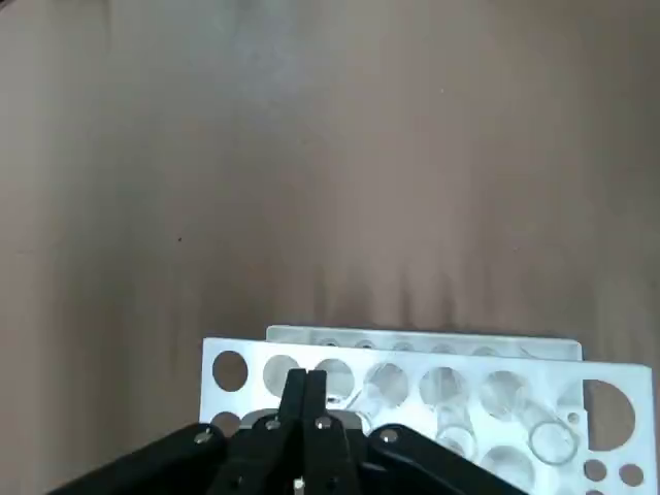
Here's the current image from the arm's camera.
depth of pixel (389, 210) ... 30.4 cm.
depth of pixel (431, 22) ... 31.1 cm.
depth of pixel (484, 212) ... 28.5 cm.
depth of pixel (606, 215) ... 26.4 cm.
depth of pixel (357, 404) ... 21.0 cm.
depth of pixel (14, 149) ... 41.8 cm.
